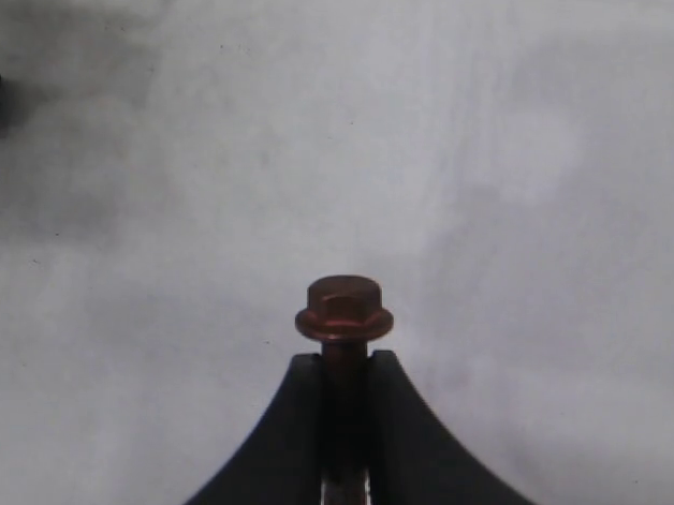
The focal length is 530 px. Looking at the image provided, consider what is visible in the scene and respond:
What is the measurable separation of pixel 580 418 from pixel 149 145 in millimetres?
214

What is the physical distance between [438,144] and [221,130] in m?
0.10

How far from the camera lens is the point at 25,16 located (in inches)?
9.64

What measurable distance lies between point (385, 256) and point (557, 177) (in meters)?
0.08

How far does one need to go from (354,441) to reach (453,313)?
124 mm

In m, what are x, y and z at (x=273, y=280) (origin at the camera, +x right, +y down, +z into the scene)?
(-0.027, 0.012, 0.228)

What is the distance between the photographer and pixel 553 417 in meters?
0.21

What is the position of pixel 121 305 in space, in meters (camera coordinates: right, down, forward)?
(-0.094, 0.023, 0.234)

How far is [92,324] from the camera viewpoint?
0.769ft

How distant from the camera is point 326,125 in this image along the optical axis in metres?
0.23

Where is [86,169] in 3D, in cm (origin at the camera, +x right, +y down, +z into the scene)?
(-11.3, -3.7, 23.8)

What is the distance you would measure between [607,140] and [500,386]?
0.360 feet

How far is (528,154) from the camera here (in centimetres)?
21.9

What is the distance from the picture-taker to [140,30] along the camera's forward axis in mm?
239

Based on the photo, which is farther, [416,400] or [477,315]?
[477,315]

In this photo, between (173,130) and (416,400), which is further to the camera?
(173,130)

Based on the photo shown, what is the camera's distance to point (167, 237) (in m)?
0.23

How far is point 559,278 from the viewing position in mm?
216

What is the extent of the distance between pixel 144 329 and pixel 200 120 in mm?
95

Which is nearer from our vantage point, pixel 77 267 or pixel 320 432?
pixel 320 432

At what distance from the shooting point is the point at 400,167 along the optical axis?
8.83 inches
